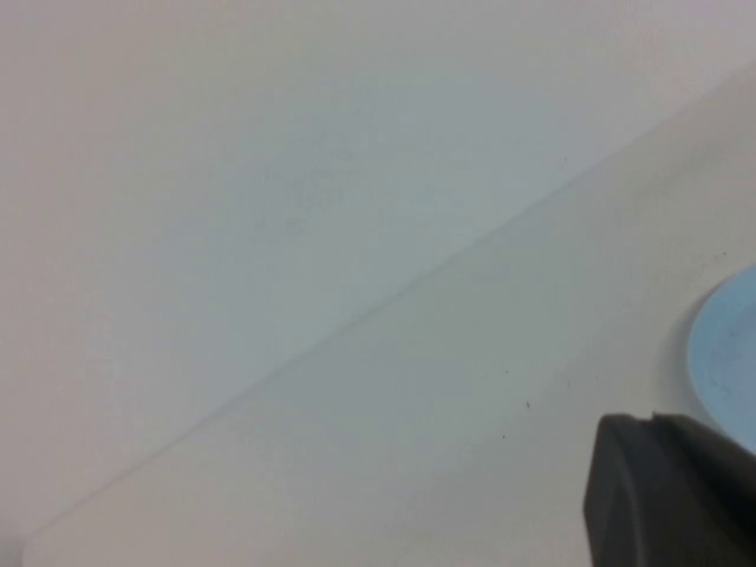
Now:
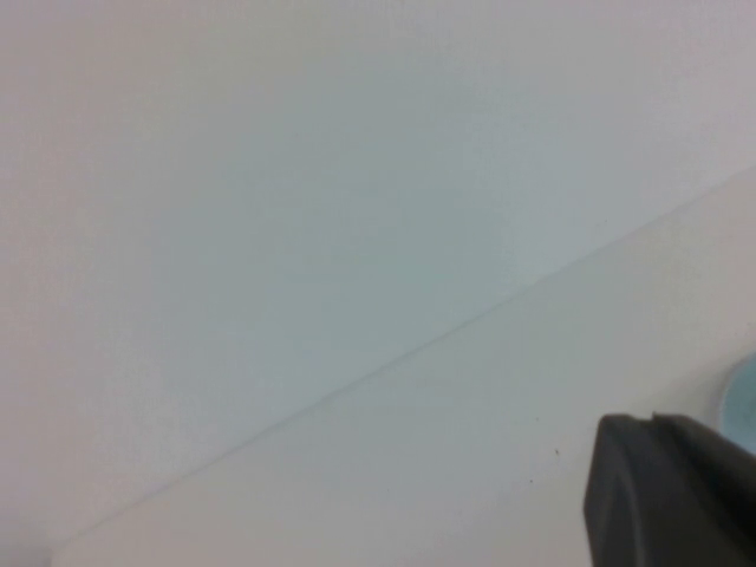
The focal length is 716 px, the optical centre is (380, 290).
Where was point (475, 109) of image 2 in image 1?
[418, 59]
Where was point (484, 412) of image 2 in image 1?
[447, 373]
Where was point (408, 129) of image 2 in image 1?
[348, 85]
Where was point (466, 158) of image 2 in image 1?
[412, 113]
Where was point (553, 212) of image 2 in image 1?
[505, 162]
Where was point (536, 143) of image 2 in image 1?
[484, 92]
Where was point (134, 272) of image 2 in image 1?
[66, 256]
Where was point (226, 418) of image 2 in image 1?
[182, 399]
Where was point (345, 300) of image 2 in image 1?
[297, 269]
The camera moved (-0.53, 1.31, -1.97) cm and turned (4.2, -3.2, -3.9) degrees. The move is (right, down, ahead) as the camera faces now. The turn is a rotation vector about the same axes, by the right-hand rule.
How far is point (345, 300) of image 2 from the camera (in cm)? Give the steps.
Same point in image 1: (297, 269)
Lens distortion: small
Without the rotation = (297, 269) rotated by (-4.2, 3.2, 3.9) degrees = (337, 317)
Shift in y = 317 - 300 = 17 px
Pixels from centre = 317 - 290 = 27 px
Depth = (focal length × move down - pixels from centre × move ahead) / shift = (716 × 1.31 - 27 × (-1.97)) / 17 = (937.96 - (-53.19)) / 17 = 991.15 / 17 = 58.3 cm
